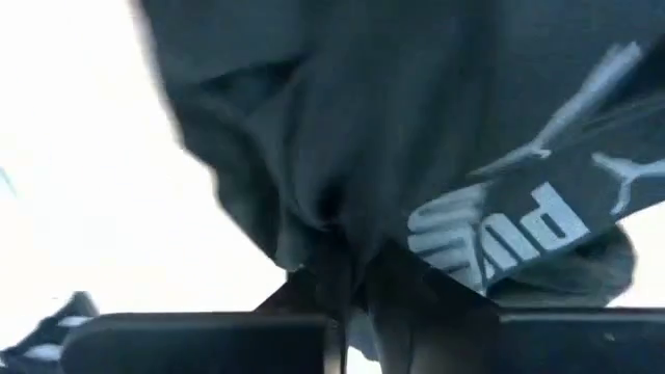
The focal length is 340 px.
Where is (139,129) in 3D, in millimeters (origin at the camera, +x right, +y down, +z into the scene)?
(-90, -27, 159)

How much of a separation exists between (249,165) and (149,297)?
0.15 meters

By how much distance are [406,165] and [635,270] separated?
0.10 meters

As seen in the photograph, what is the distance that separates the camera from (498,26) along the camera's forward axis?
0.09 meters

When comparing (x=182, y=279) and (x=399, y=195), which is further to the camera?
(x=182, y=279)

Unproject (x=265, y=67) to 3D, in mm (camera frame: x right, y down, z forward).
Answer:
(-22, -42, 117)

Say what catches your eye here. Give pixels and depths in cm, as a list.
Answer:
- white-lettered waistband [510, 234]: 11.0 cm
- black garment [333, 244]: 8.8 cm

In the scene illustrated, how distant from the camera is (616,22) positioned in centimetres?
8.8

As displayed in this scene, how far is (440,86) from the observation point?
10.3 centimetres

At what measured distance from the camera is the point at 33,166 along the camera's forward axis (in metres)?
0.19

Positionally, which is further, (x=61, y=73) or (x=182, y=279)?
(x=182, y=279)

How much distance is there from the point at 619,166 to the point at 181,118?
0.15m

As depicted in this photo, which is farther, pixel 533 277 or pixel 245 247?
pixel 245 247

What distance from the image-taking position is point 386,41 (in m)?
0.10

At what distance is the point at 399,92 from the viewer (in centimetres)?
10.3

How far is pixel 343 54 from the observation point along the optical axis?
104 mm

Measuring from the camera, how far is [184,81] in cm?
12.6

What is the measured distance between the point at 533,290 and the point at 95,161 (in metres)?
0.21
